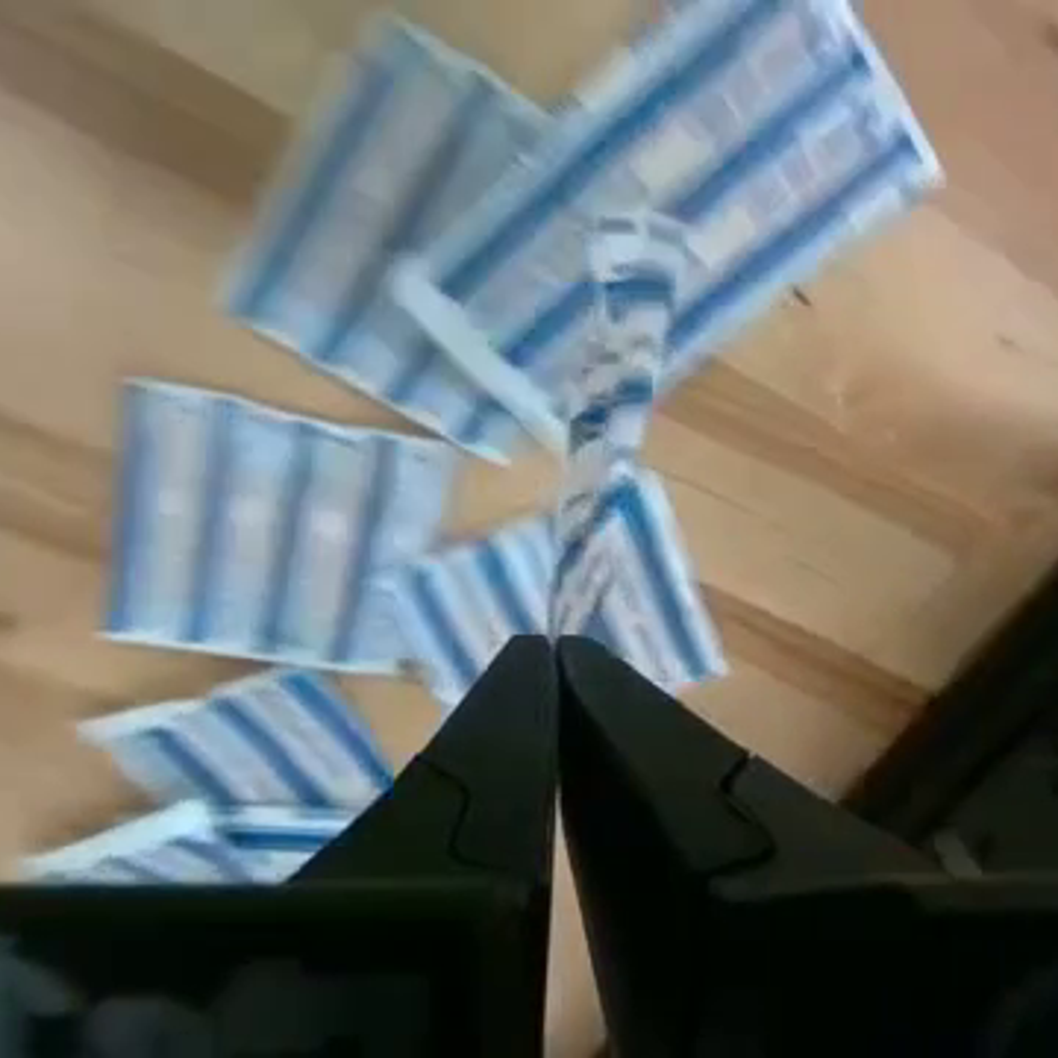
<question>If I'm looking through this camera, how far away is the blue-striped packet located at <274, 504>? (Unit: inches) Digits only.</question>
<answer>8</answer>
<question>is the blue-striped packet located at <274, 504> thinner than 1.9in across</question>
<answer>no</answer>
